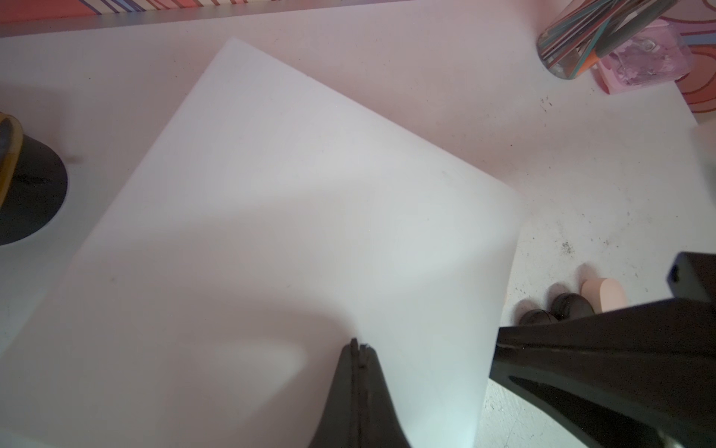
(1) how far the point at (x=531, y=254) from the point at (x=160, y=412)
A: 16.1 centimetres
B: 34.4 centimetres
Solution: B
(2) What's the range from the camera to the point at (x=620, y=356)?
A: 6.7 centimetres
B: 4.6 centimetres
C: 14.1 centimetres
D: 9.7 centimetres
Solution: D
(3) Depth estimate for the point at (x=76, y=327), please.
A: 1.8 centimetres
B: 8.2 centimetres
C: 3.9 centimetres
Solution: B
